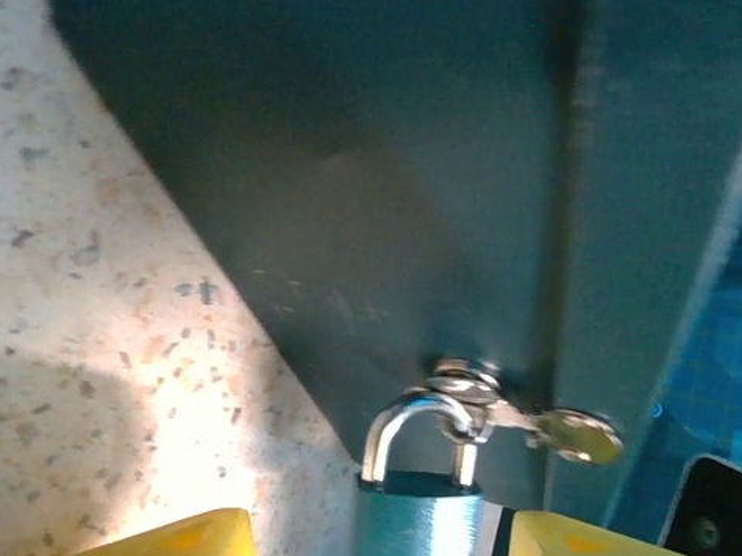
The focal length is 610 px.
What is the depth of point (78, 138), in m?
0.08
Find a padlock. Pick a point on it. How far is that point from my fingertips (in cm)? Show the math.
Where the fingertips would meet: pixel (379, 541), depth ≈ 9.3 cm
Padlock: pixel (414, 517), depth ≈ 11.3 cm
Forward = object depth - fingertip depth = 11.3 - 9.3 = 2.0 cm
Right of the fingertips ≈ 0.7 cm
Down from the fingertips ≈ 0.3 cm
Distance = √(forward² + right² + down²) = √(2.0² + 0.7² + 0.3²) = 2.1 cm
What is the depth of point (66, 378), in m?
0.08
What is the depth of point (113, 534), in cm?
9.6
